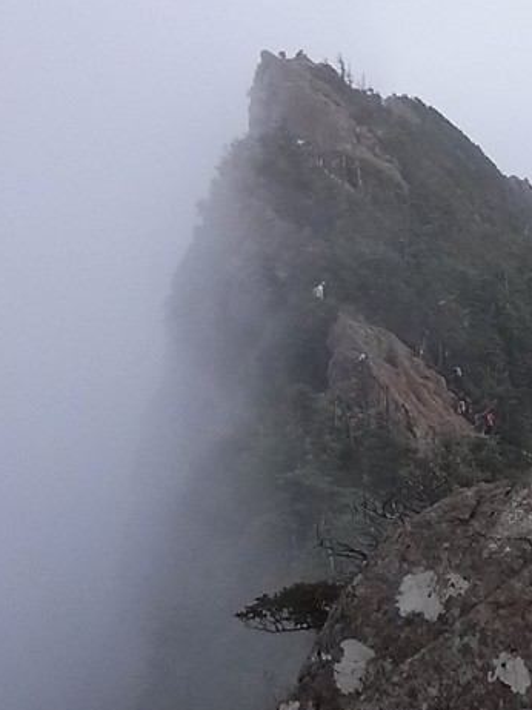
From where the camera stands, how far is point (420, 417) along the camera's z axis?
41104 mm

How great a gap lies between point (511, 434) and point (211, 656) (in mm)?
17846

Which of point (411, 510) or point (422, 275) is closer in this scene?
point (411, 510)

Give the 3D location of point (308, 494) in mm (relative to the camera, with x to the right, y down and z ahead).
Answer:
(1680, 5509, 36170)

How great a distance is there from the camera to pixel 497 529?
9341 millimetres

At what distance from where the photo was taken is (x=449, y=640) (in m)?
7.78

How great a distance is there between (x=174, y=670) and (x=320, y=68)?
49556mm

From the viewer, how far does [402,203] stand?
201 feet

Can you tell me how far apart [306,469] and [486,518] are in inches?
1081

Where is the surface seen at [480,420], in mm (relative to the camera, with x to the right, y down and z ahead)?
(10667, 3242, 45080)

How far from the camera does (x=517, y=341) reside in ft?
169

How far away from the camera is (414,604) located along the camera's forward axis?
890 cm

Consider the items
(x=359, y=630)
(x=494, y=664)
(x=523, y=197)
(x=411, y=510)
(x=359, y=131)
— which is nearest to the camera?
(x=494, y=664)

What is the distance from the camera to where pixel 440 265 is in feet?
184

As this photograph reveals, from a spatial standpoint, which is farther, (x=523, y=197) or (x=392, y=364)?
(x=523, y=197)

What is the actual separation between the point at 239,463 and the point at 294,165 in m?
23.9

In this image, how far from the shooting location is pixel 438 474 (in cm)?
3137

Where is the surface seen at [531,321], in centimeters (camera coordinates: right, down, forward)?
(1588, -199, 5430)

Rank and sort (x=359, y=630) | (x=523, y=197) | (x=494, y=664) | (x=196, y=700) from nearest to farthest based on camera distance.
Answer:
1. (x=494, y=664)
2. (x=359, y=630)
3. (x=196, y=700)
4. (x=523, y=197)

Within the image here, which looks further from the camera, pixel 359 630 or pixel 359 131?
pixel 359 131

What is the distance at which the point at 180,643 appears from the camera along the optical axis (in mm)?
37618

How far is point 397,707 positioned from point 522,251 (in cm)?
6068

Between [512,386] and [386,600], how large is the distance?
41.5 metres
